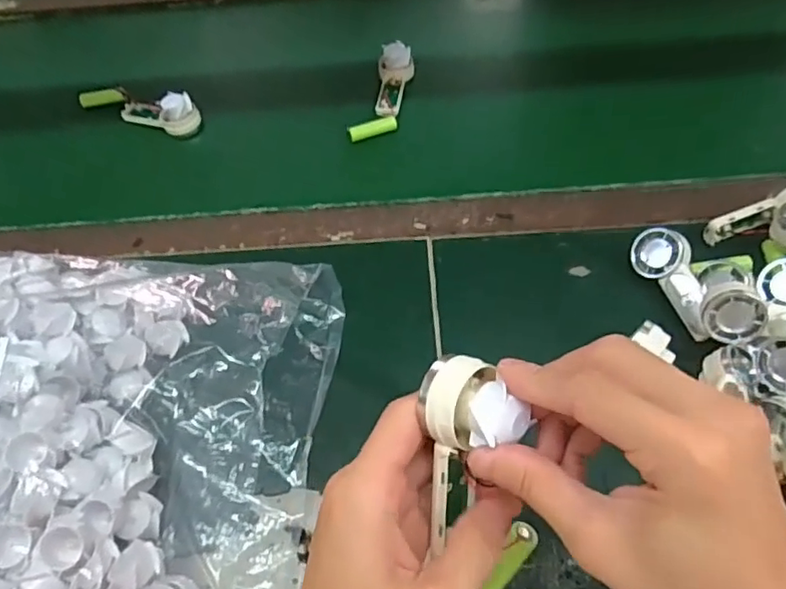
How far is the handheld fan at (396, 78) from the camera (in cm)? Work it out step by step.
Edge pixels: (398, 40), (393, 116)
Real size ~ 8.3 cm
Size in pixels = sqrt((398 - 393)**2 + (116 - 40)**2) = 76 px
Focal length ~ 580 px
Distance = focal length * real size / size in pixels = 580 * 8.3 / 76 = 63.3 cm
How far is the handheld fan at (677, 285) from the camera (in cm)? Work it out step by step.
Edge pixels: (630, 246), (709, 337)
Real size ~ 9.4 cm
Size in pixels = sqrt((709 - 630)**2 + (337 - 246)**2) = 121 px
Distance = focal length * real size / size in pixels = 580 * 9.4 / 121 = 45.1 cm
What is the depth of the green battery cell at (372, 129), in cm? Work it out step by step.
Edge pixels: (349, 135), (397, 121)
Real size ~ 5.2 cm
Size in pixels = sqrt((397 - 349)**2 + (135 - 121)**2) = 50 px
Distance = focal length * real size / size in pixels = 580 * 5.2 / 50 = 60.3 cm
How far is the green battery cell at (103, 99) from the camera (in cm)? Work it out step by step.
Edge pixels: (78, 101), (126, 94)
Real size ~ 5.4 cm
Size in pixels = sqrt((126 - 78)**2 + (101 - 94)**2) = 49 px
Distance = focal length * real size / size in pixels = 580 * 5.4 / 49 = 63.9 cm
